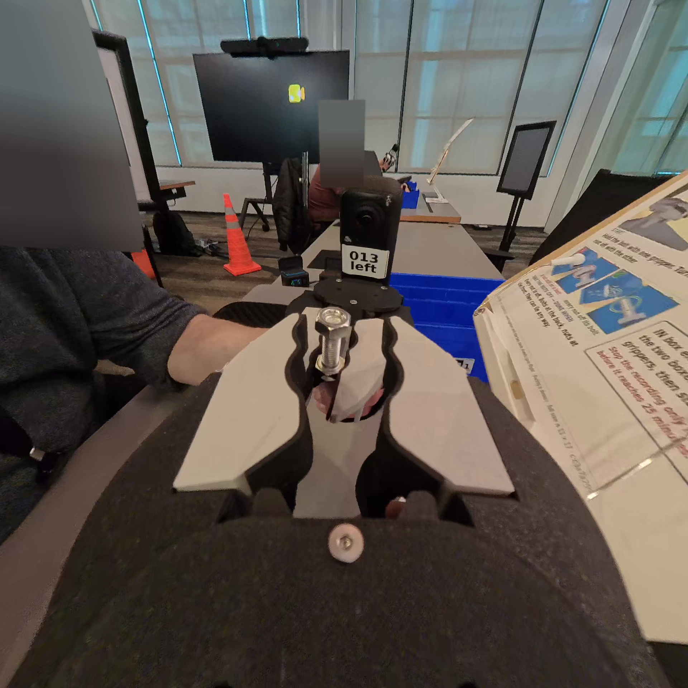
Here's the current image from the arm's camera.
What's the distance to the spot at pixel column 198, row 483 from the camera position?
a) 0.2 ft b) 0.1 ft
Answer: a
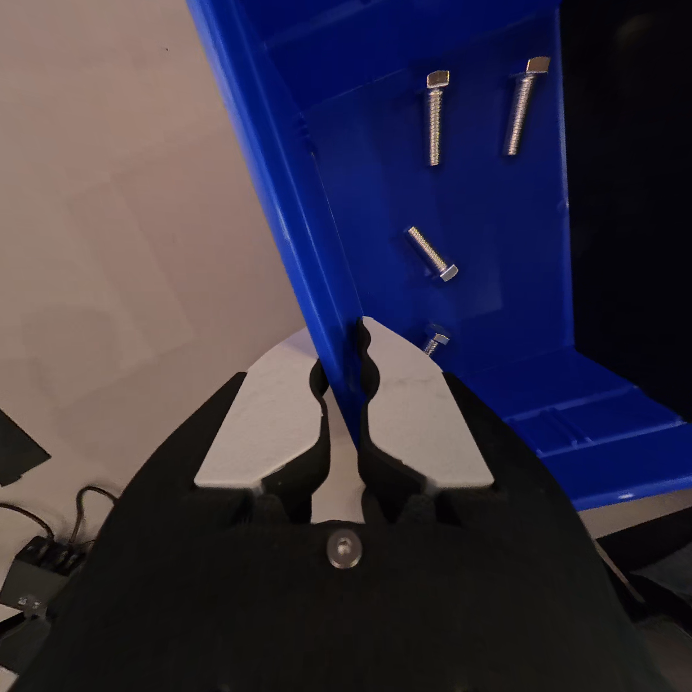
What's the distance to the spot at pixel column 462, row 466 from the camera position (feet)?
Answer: 0.2 ft
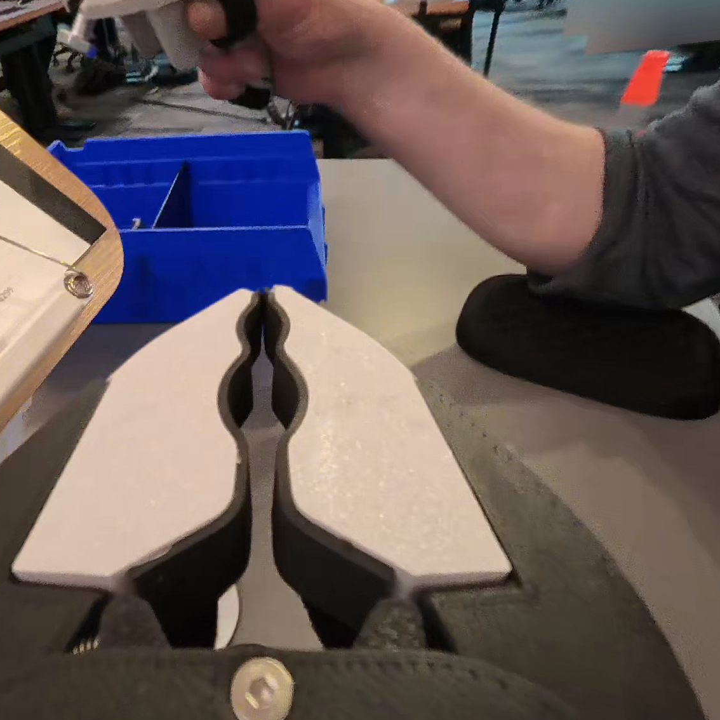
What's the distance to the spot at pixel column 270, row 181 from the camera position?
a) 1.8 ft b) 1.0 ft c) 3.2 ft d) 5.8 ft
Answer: a
